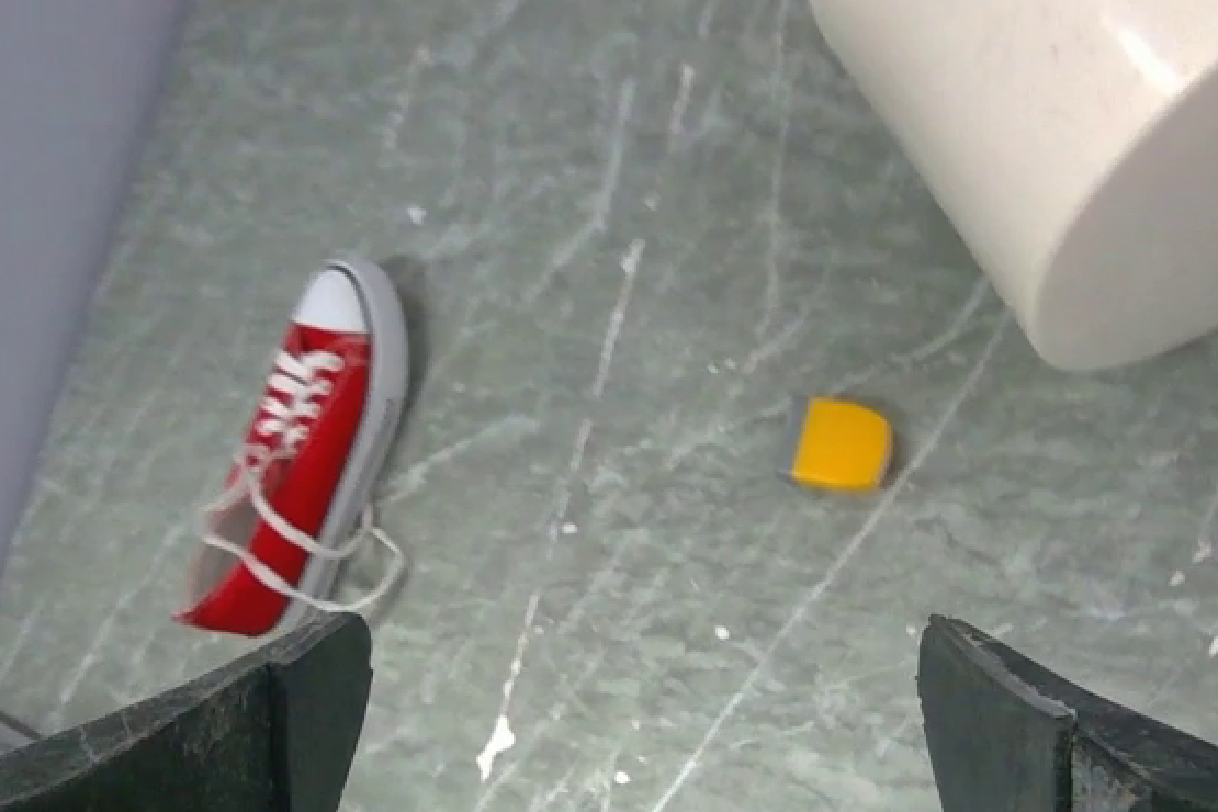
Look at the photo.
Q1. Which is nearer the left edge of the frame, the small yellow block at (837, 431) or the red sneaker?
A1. The red sneaker.

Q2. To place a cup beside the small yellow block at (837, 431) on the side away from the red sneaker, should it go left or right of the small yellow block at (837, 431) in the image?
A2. Right.

